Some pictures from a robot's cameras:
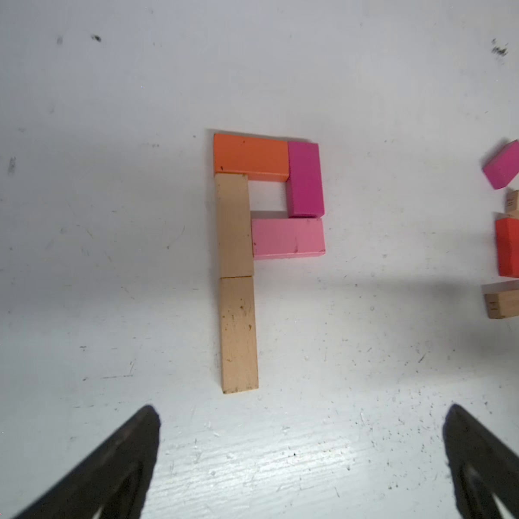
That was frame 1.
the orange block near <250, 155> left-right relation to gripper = Left
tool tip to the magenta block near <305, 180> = 18.5 centimetres
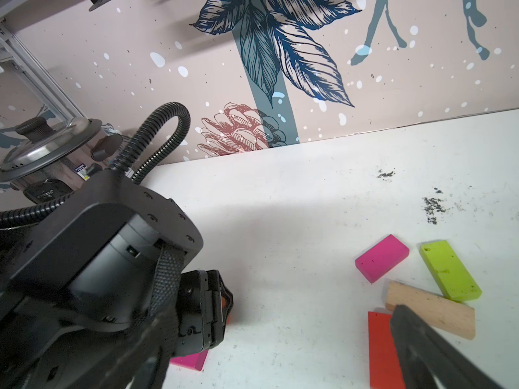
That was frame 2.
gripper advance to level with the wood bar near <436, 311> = 8.2 centimetres
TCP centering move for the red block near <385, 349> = Right: 9.5 centimetres; down: 12.9 centimetres
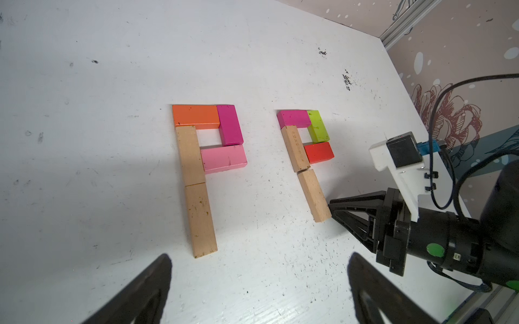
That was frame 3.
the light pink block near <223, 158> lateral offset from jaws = Left: 4.6 centimetres
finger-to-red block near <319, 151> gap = 25.8 centimetres
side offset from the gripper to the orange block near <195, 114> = Left: 8.6 centimetres
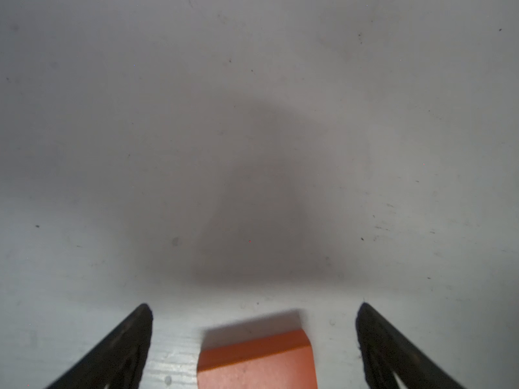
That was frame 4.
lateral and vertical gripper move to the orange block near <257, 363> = Right: 0.3 centimetres; down: 3.5 centimetres
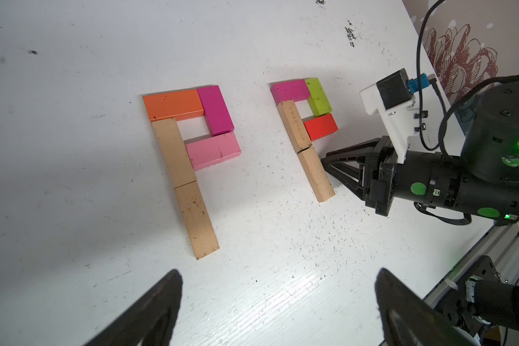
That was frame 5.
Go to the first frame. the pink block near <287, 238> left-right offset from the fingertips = Left: 0.9 centimetres
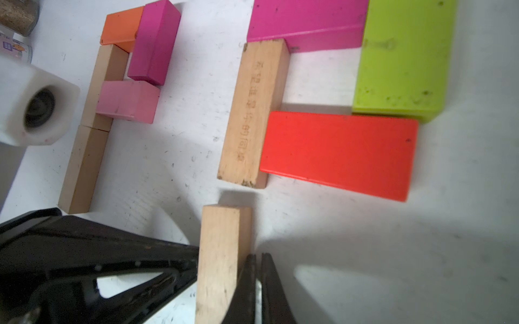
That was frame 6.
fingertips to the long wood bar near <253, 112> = Left: 0.4 centimetres; up: 6.5 centimetres; forward: 3.7 centimetres
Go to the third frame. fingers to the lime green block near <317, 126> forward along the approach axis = 26.6 centimetres
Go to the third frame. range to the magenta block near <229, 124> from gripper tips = 20.1 centimetres
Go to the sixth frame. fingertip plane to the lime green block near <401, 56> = 2.2 centimetres
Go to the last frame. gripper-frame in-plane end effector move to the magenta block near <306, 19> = Right: 2.4 centimetres; up: 10.6 centimetres
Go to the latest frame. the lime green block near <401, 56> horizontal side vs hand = Right
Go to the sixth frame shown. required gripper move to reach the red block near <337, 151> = Right: 3.4 centimetres; up: 5.6 centimetres; forward: 1.0 centimetres
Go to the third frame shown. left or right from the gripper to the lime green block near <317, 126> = Right
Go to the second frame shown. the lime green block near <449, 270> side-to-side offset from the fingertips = Right: 17.8 centimetres
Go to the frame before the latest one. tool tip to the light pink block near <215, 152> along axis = 15.8 centimetres
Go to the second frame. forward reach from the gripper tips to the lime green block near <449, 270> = 11.6 centimetres
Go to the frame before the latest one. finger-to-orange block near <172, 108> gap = 21.7 centimetres
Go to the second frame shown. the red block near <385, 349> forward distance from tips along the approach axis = 6.1 centimetres
